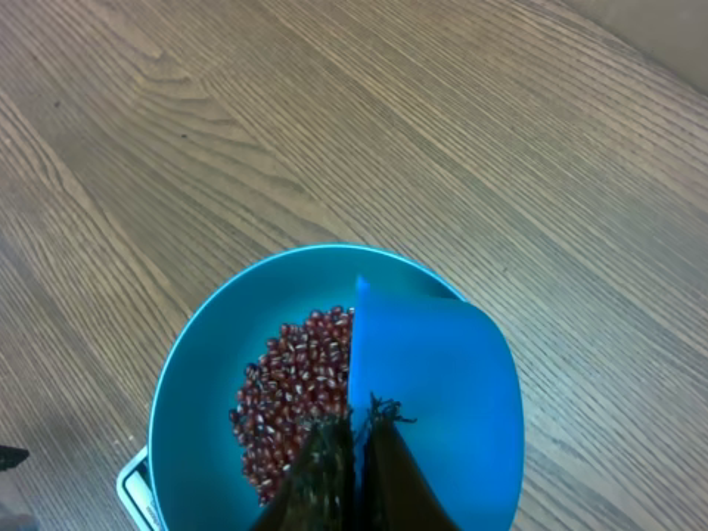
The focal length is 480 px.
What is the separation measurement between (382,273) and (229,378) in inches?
4.10

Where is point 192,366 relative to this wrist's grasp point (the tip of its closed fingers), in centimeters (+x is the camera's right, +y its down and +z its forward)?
(-8.3, 1.6, 14.5)

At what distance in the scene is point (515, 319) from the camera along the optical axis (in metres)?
0.312

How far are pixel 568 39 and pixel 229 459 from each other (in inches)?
14.92

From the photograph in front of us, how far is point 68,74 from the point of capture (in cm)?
41.7

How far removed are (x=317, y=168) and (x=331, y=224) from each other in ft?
0.154

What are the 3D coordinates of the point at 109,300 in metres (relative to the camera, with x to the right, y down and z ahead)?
(-0.178, 0.025, 0.353)

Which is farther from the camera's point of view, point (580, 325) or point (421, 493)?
point (580, 325)

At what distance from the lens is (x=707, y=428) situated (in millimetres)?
279

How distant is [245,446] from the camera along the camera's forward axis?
264mm

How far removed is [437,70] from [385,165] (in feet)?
0.299

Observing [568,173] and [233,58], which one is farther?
[233,58]

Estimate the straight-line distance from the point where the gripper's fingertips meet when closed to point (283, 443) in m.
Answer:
0.180

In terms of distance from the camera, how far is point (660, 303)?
0.302 m

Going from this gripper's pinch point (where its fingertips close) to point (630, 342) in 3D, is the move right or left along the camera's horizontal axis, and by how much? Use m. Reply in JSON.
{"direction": "right", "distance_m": 0.173}

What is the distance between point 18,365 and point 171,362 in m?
0.199

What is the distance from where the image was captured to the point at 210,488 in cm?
24.2

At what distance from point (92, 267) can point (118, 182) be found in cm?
7.0

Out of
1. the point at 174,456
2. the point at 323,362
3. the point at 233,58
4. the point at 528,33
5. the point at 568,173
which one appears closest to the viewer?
the point at 174,456

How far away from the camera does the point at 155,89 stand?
0.400 meters

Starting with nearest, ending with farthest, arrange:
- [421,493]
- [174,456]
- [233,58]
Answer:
[421,493]
[174,456]
[233,58]

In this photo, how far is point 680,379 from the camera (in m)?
0.288

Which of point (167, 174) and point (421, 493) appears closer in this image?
point (421, 493)

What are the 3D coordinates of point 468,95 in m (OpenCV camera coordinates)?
(0.087, -0.130, 0.361)

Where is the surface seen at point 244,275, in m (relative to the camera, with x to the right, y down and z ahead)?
(-0.053, 0.005, 0.233)

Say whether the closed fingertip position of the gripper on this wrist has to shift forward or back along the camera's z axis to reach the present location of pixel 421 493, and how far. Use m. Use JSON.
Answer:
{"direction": "back", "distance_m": 0.033}

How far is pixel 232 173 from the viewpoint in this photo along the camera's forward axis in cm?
36.9
